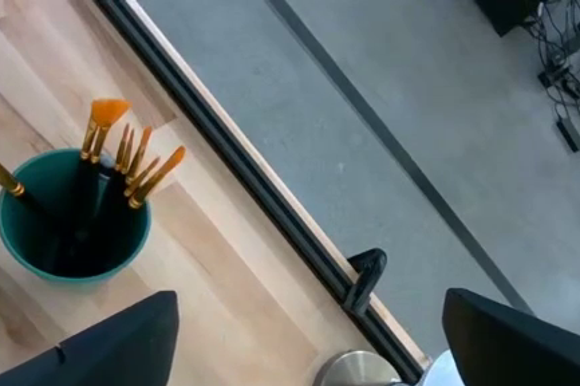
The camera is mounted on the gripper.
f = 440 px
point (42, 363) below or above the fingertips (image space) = Below.
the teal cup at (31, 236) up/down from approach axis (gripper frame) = Down: 5 centimetres.
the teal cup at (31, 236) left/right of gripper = Left.
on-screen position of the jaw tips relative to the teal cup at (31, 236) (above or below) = Below.
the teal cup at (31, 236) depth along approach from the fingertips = 18 centimetres.
